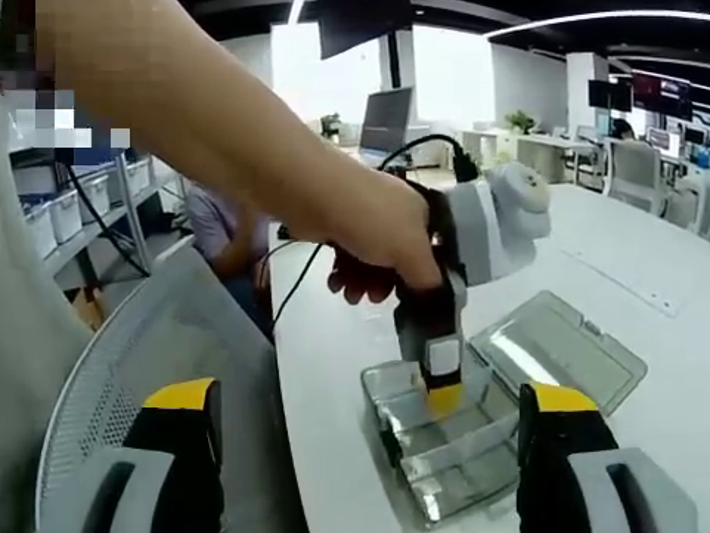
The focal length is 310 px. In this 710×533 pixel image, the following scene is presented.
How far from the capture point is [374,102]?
1.03 meters

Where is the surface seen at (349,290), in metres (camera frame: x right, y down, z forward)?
(-0.004, 0.017, 0.221)

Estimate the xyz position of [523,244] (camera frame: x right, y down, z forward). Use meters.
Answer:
(0.109, -0.013, 0.181)

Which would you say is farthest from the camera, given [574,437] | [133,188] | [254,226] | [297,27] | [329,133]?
[297,27]

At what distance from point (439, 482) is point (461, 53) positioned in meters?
5.22

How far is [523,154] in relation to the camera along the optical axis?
3230mm

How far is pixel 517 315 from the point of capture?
1.027ft

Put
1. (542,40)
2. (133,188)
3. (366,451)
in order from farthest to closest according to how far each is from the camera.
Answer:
(542,40)
(133,188)
(366,451)

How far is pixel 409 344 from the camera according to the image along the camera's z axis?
215mm

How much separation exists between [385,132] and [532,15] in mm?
4420

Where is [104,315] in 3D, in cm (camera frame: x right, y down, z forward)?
(-147.6, 31.4, 138.0)

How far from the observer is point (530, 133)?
3569 mm

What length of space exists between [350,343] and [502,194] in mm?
278

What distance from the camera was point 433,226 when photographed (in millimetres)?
200

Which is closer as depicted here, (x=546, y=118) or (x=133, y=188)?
(x=133, y=188)

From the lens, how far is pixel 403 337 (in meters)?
0.22

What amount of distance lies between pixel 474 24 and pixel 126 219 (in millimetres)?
5278

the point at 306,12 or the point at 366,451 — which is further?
the point at 306,12

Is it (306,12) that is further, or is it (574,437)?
(306,12)

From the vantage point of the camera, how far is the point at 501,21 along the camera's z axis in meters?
3.24

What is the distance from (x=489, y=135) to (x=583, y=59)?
7.918 ft

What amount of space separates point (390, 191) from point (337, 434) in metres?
0.23

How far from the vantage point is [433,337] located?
195 mm
